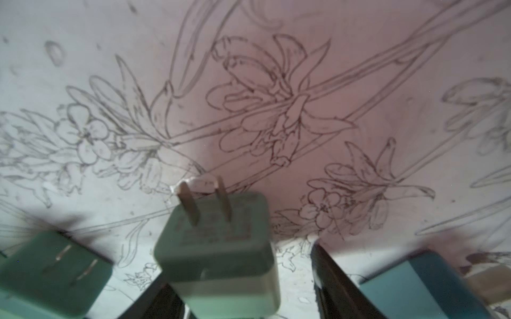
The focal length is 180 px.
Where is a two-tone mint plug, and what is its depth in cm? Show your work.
Position in the image: (213, 249)
Endpoints: (155, 258), (271, 243)
Size in pixels = √((271 − 155)² + (258 − 243)²) = 117 px
Physical size ≈ 3.9 cm
Depth = focal length × physical size / size in pixels = 180 × 3.9 / 117 = 6.0 cm
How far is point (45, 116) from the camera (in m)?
0.067
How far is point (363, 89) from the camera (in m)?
0.060
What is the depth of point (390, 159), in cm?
7.1
